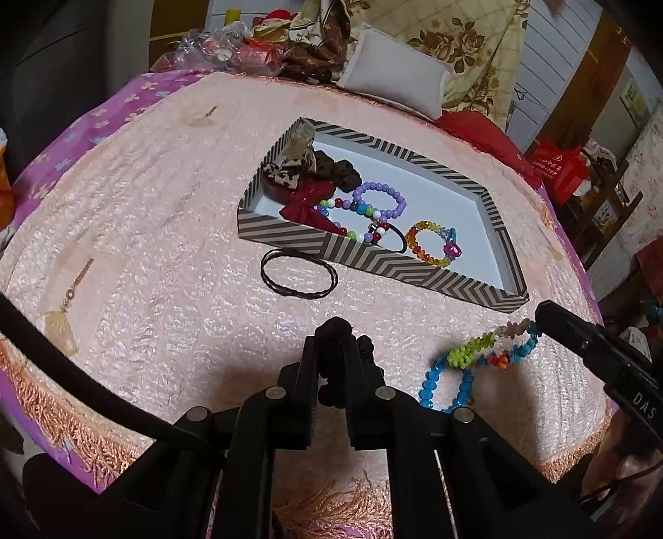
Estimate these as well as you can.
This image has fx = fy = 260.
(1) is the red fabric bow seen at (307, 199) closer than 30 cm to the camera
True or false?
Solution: True
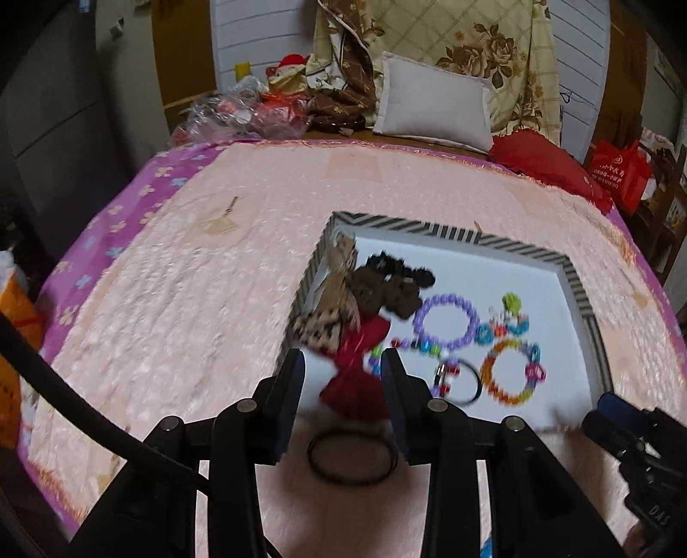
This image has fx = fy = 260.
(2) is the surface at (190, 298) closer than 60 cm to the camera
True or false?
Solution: True
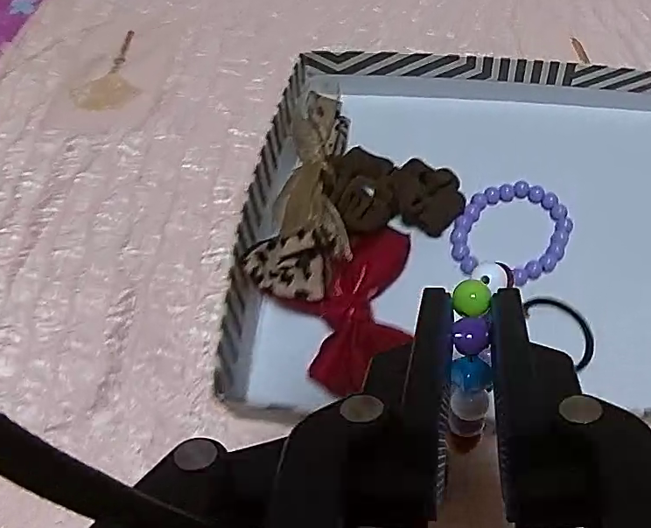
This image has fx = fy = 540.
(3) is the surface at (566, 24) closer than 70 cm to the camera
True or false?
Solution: True
